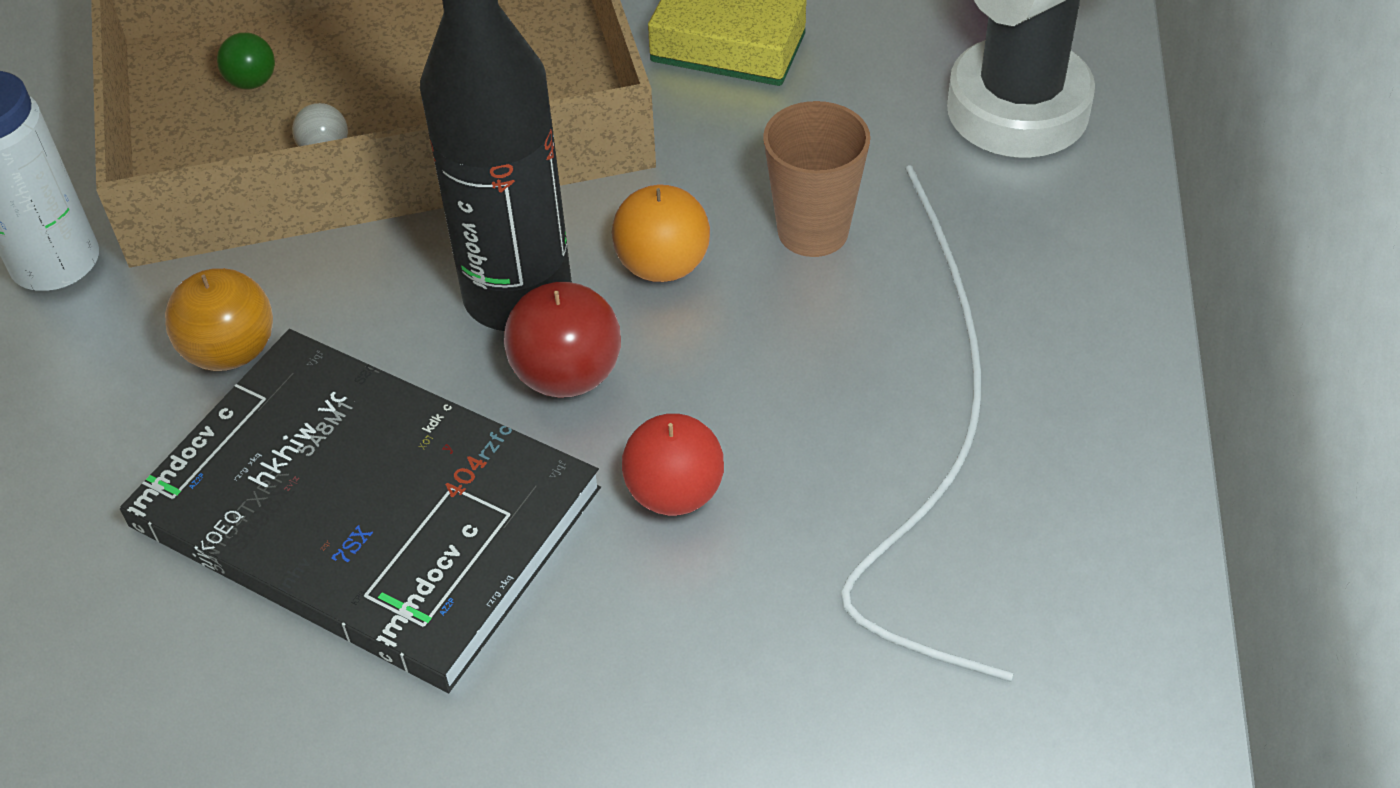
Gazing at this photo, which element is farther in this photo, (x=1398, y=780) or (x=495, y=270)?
(x=495, y=270)

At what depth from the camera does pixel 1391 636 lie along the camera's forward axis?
872mm

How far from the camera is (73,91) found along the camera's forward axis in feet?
4.229

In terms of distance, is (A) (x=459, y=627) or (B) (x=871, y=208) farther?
(B) (x=871, y=208)

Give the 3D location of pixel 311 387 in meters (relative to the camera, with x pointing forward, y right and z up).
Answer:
(1.068, -0.249, 0.004)

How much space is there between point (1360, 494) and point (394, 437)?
1.880 feet

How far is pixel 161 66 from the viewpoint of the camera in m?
1.301

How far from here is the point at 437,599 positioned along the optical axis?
964mm

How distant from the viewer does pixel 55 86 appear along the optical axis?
1.293 meters

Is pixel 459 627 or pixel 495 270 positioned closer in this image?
pixel 459 627

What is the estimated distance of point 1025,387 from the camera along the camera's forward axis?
1078 millimetres

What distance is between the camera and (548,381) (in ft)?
3.427

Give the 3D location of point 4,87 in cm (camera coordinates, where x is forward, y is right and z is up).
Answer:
(105.9, -44.3, 19.5)

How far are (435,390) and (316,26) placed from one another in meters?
0.398

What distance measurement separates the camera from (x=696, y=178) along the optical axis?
3.969 ft

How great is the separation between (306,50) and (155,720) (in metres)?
0.584

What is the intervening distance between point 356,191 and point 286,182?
49 mm

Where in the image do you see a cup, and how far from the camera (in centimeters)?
(815,195), 110.0 centimeters
